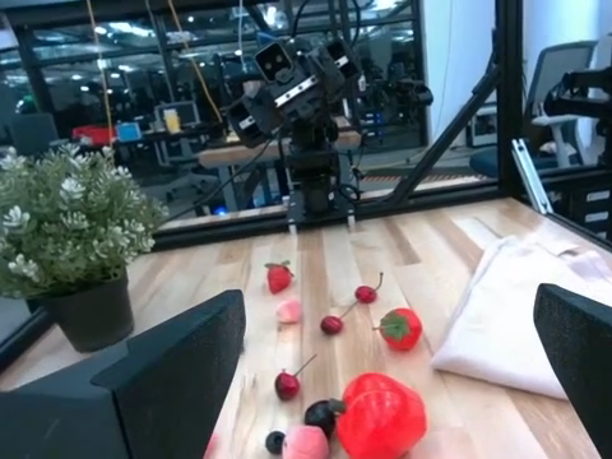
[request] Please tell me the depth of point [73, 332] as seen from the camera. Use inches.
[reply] 19.4 in
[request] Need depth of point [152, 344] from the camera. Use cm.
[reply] 7.6 cm
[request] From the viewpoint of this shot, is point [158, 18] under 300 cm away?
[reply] No
